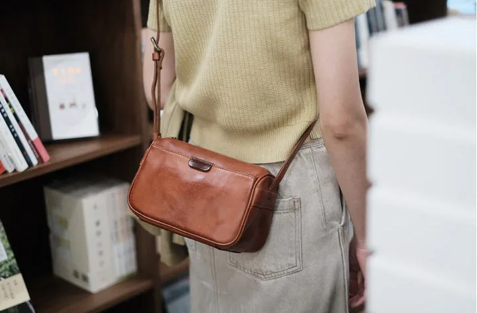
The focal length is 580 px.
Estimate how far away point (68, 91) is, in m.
1.599
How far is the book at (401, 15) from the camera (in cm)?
262.1
